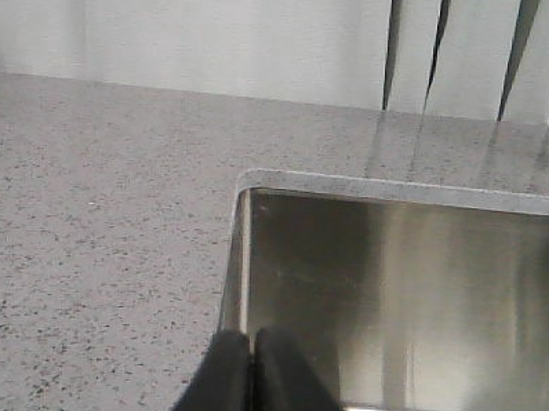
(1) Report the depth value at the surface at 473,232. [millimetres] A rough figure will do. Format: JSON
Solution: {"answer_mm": 480}
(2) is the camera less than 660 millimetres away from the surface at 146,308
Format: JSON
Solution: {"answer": true}
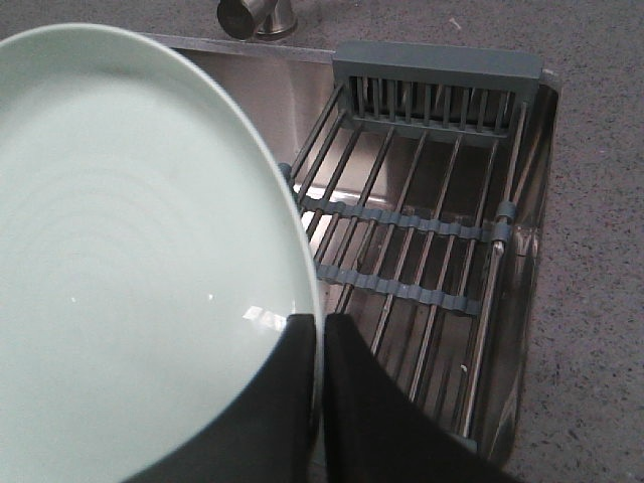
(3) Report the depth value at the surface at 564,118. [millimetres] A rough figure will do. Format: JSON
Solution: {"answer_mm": 402}
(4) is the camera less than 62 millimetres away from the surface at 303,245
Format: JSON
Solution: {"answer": false}
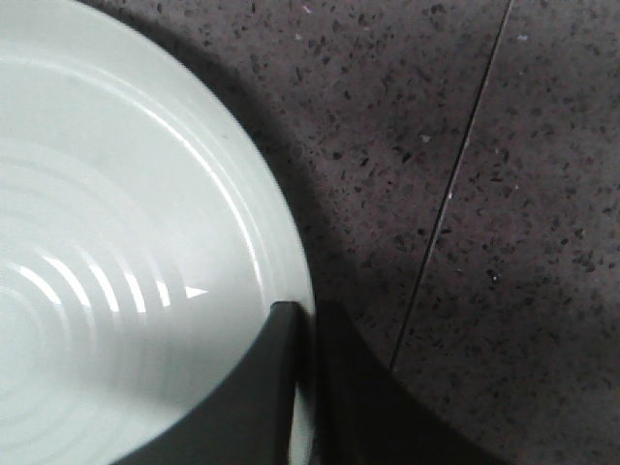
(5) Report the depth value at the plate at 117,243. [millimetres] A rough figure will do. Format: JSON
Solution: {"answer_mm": 138}
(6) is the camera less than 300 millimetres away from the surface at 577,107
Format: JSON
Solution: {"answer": true}
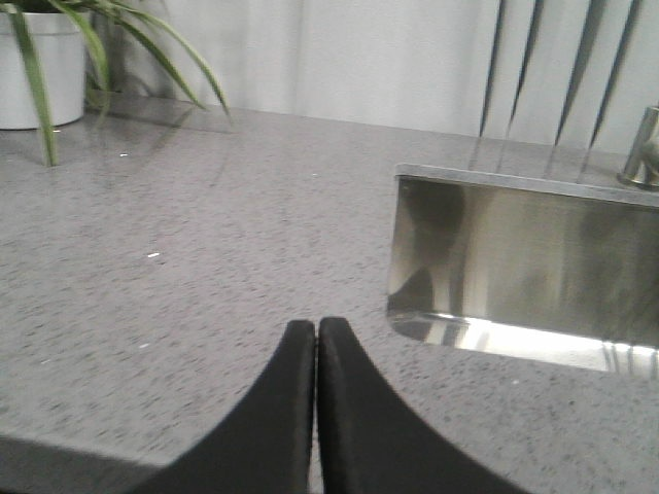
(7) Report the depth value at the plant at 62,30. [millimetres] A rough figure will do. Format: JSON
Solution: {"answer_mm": 555}
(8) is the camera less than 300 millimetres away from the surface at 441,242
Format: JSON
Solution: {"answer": false}
